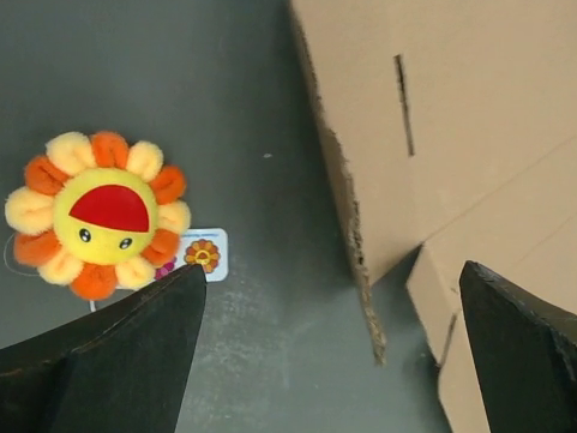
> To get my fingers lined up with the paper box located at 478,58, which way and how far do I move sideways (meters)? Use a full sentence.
Measured left/right from the fingertips, the paper box located at 478,58 sits 0.093 meters right.
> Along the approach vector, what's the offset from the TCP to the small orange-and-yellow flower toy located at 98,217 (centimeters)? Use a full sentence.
Along the tool axis, the small orange-and-yellow flower toy located at 98,217 sits beyond the tool tip by 3.6 centimeters.
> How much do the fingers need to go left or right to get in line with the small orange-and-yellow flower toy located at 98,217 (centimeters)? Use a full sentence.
The sideways correction needed to align the end effector with the small orange-and-yellow flower toy located at 98,217 is 9.2 centimeters left.
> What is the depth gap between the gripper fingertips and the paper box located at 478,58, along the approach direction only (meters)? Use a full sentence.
Along where the gripper points, the separation between its tips and the paper box located at 478,58 is 0.189 meters.
